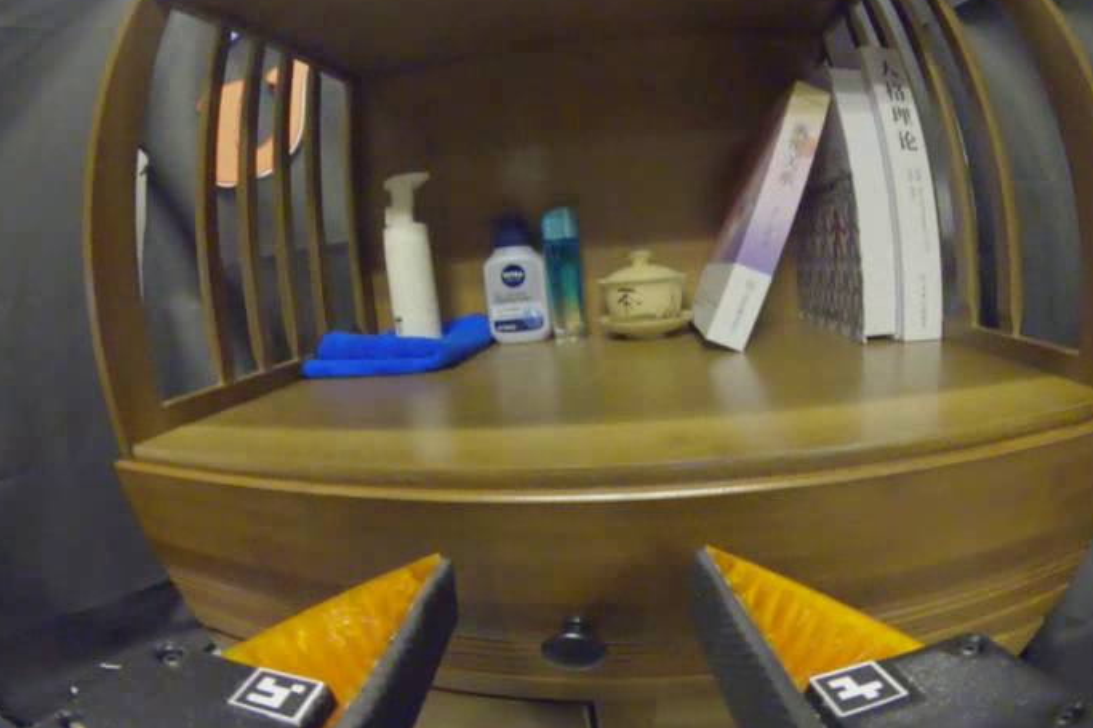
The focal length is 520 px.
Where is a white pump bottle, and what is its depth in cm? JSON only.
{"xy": [408, 261], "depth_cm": 46.0}
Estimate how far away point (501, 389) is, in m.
0.319
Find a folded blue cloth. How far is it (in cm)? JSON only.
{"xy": [394, 351], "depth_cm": 40.4}
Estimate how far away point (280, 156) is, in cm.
37.9
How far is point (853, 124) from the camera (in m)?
0.300
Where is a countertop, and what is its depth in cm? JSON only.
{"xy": [634, 412], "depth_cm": 24.5}
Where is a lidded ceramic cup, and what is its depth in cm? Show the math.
Location: (642, 295)
Edges: (599, 294), (688, 294)
Apparent span = 688 - 599 = 89 px
Actual span ≈ 7.8 cm
Distance = focal length × actual span / apparent span = 520 × 7.8 / 89 = 45.6 cm
